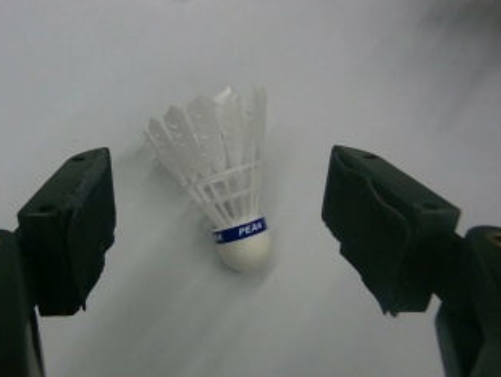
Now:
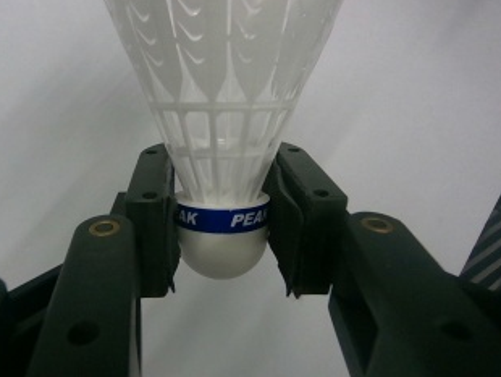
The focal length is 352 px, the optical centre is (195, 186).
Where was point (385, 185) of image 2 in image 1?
hidden
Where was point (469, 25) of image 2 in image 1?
[457, 121]
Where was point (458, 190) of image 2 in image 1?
hidden
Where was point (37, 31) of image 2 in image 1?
[104, 129]
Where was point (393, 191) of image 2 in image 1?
hidden
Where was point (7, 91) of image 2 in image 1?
hidden
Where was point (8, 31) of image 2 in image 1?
[82, 129]
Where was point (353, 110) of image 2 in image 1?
hidden
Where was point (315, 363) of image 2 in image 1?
out of view
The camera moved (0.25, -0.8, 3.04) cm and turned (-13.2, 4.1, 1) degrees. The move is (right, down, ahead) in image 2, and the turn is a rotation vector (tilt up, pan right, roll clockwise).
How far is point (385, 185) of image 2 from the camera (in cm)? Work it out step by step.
Match in image 1: hidden, so can't triangulate
Depth by eye ≈ 17.0 cm
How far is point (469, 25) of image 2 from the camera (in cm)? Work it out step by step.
Match in image 1: (457, 121)
Lens distortion: small
With the camera's turn undone = (457, 121) rotated by (13.2, -4.1, -1) degrees = (435, 33)
Parallax in x = 435 - 469 = -34 px
Pixels from centre = 435 - 195 = 240 px
Depth = (focal length · move right - pixels from centre · move ahead) / parallax = (352 · 0.25 - 240 · 3.04) / (-34) = (88 - 729.6) / (-34) = -641.6 / (-34) = 18.9 cm
